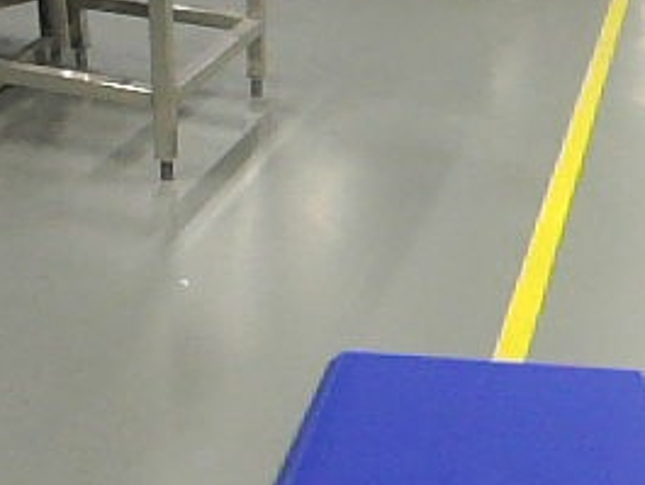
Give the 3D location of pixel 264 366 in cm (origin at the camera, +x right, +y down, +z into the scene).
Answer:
(-9.3, 20.3, 199.0)

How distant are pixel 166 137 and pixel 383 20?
133.5 cm

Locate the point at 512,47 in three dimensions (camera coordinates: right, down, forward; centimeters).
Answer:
(56.7, -58.4, 359.4)

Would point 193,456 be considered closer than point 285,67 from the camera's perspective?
Yes

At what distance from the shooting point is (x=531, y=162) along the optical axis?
282.6 cm

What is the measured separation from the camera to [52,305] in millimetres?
2145

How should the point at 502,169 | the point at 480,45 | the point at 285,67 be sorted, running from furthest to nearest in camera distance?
the point at 480,45 > the point at 285,67 > the point at 502,169

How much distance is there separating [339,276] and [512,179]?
64.2 centimetres

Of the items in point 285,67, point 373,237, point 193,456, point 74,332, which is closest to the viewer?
point 193,456

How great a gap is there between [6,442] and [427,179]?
1.219 meters

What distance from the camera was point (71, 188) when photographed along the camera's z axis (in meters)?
2.580

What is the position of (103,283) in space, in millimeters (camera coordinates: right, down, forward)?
(-382, 76, 2220)

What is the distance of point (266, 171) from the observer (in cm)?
269.7

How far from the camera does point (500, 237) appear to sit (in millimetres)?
2453

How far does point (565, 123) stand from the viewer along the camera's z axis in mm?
3065

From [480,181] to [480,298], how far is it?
551 mm

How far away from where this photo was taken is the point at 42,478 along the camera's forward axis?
172.1 centimetres

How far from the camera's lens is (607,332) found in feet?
6.981

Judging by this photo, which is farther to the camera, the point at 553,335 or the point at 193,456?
the point at 553,335

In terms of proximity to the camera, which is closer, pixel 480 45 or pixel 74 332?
pixel 74 332

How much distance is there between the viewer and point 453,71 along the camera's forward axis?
11.030 ft

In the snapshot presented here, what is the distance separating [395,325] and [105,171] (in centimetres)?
84.2

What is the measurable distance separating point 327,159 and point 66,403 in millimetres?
1070
